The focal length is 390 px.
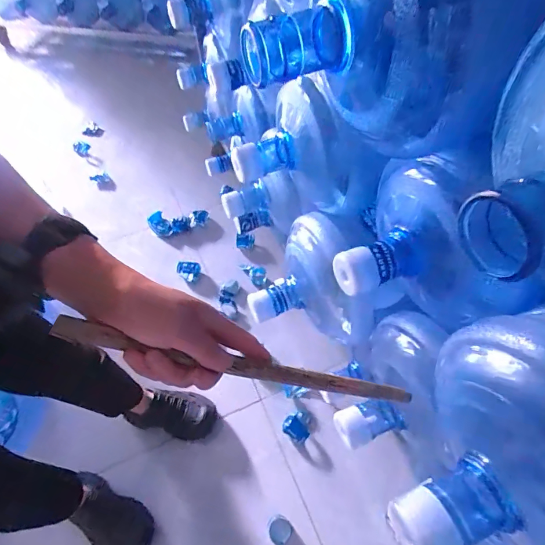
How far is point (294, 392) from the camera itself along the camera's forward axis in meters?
1.085

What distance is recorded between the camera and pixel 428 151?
497 millimetres

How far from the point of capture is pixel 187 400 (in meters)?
1.016

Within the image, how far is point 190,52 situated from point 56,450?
1705 millimetres

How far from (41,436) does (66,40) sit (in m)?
2.242

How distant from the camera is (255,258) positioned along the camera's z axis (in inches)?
54.41

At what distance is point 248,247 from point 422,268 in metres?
0.880

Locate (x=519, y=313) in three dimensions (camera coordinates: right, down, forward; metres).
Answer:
(0.327, 0.054, 0.515)

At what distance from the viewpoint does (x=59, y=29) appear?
7.262 feet

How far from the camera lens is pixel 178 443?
103.3 cm

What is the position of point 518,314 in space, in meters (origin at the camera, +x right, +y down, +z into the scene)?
(0.326, 0.056, 0.515)

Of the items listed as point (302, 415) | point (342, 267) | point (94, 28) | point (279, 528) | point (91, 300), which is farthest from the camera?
point (94, 28)

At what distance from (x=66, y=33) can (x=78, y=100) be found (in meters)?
0.349

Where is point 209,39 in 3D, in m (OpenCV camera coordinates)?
(-0.179, -0.657, 1.097)

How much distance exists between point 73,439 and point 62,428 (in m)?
0.041

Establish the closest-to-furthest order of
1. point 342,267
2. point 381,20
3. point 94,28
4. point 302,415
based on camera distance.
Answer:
point 381,20, point 342,267, point 302,415, point 94,28

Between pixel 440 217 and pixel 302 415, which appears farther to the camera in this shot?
pixel 302 415

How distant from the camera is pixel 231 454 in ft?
3.327

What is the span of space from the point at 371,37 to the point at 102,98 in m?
2.348

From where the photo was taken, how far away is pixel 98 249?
0.313 m

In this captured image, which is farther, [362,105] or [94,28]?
[94,28]

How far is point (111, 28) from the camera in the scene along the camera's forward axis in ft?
6.794

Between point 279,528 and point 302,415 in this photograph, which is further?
point 302,415
